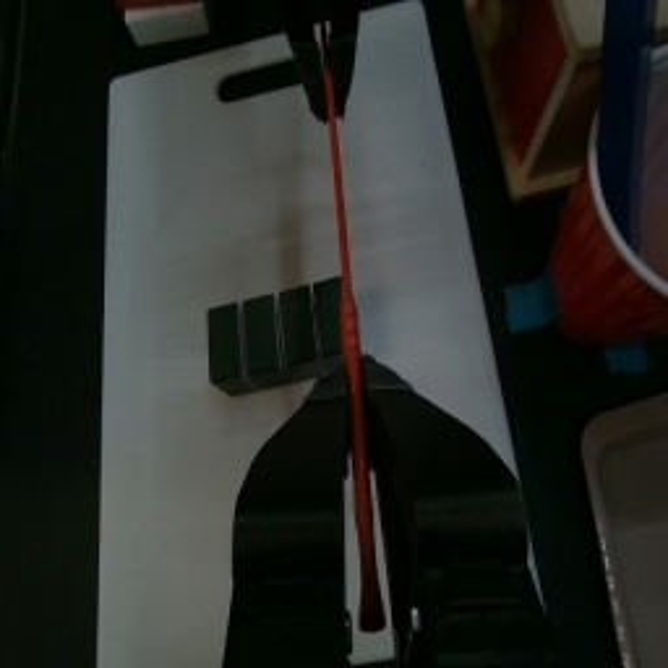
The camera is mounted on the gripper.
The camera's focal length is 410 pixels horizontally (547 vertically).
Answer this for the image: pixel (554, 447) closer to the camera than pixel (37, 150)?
yes

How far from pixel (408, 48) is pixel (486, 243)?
Approximately 6.0 inches.

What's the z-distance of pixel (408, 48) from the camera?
The depth is 13.8 inches.

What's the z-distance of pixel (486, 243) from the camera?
Maybe 11.8 inches.

